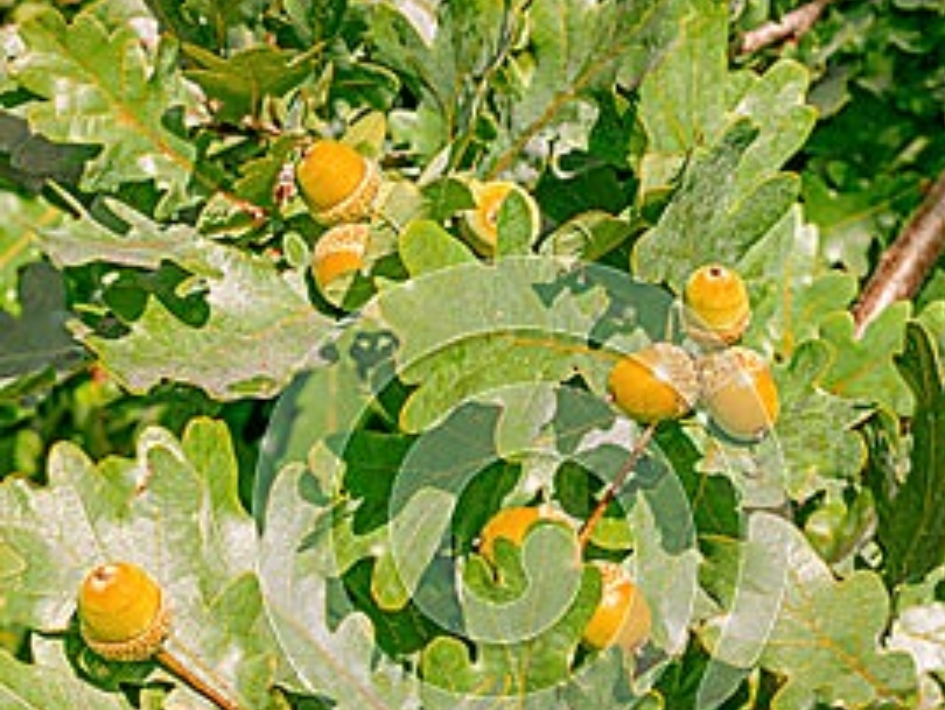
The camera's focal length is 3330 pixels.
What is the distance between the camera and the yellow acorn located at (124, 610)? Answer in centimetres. 64 cm.
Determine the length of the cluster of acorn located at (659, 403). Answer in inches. 3 in.
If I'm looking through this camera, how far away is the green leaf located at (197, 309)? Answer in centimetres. 69 cm.
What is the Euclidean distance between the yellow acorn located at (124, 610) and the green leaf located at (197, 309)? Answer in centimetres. 8 cm.
